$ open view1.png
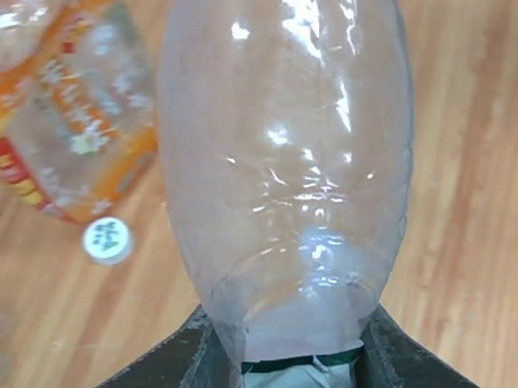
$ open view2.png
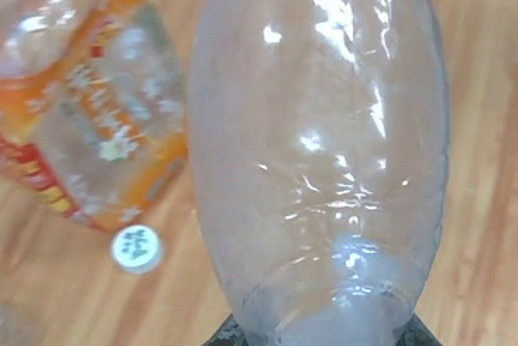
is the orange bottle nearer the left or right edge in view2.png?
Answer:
left
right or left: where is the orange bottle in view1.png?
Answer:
left
